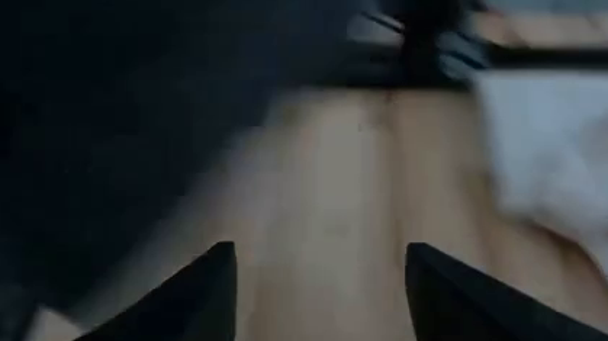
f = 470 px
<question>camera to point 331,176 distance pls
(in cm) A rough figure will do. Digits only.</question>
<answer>52</answer>
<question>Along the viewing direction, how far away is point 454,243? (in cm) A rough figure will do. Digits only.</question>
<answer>46</answer>
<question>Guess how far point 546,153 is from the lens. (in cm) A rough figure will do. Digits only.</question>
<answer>48</answer>
